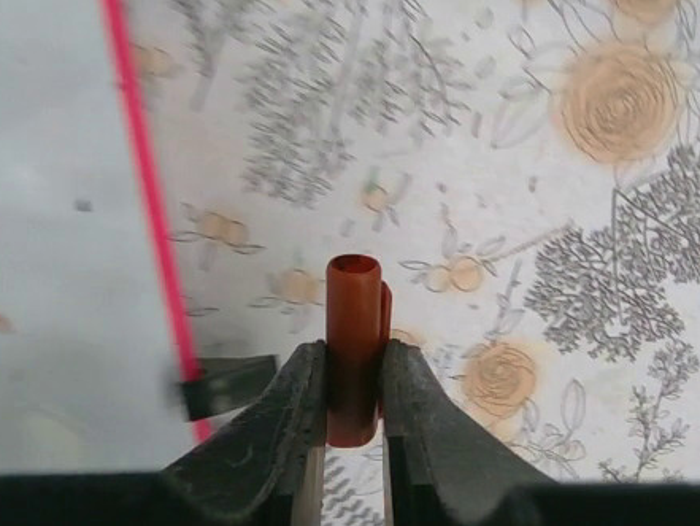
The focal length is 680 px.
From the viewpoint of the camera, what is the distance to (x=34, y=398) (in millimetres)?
194

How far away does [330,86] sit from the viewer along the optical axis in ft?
0.761

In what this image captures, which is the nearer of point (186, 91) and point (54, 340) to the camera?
point (54, 340)

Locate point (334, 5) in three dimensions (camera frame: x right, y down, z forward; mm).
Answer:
(-5, -85, 226)

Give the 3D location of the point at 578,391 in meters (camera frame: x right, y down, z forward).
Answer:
(0.086, 0.048, 0.252)

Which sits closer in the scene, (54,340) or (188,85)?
(54,340)

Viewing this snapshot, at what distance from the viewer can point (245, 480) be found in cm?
7.3

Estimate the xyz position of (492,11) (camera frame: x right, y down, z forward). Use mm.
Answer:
(47, -83, 224)

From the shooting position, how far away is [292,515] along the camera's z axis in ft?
0.220

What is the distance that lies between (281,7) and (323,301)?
0.333ft

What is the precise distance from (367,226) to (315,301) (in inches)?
1.32

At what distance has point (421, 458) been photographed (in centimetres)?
8.1

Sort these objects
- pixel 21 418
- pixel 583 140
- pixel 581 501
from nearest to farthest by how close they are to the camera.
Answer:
pixel 581 501, pixel 21 418, pixel 583 140

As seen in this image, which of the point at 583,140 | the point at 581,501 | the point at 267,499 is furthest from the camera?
the point at 583,140

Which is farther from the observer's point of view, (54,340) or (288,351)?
(288,351)

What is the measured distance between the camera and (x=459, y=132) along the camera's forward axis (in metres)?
0.233

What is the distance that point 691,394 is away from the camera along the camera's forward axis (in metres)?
0.250

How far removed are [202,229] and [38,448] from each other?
0.089 meters

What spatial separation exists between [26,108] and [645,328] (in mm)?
215

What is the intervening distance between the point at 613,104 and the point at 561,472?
0.139m

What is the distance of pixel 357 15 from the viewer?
22.6 centimetres

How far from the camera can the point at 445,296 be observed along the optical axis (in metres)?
0.247

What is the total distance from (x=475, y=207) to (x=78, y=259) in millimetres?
130
